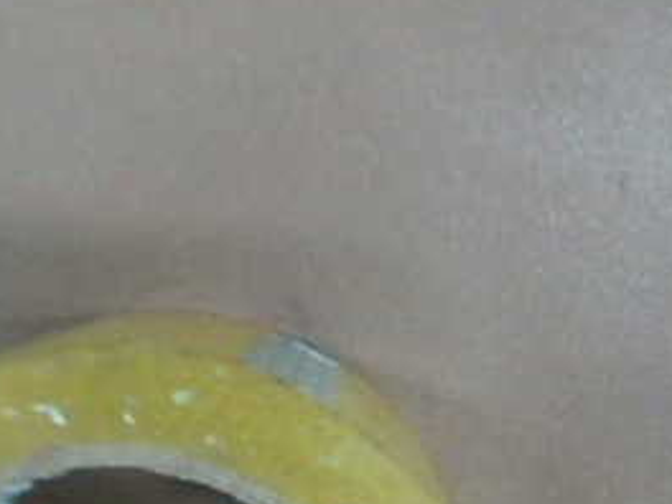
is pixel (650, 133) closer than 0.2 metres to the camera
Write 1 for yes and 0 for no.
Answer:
1
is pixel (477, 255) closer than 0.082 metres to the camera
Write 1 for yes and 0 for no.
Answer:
0
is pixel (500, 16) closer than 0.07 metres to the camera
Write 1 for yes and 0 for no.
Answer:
0
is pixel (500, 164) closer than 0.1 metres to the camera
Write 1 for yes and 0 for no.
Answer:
0
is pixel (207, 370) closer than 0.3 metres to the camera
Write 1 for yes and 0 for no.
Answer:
1
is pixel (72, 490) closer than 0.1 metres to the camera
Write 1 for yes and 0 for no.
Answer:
0
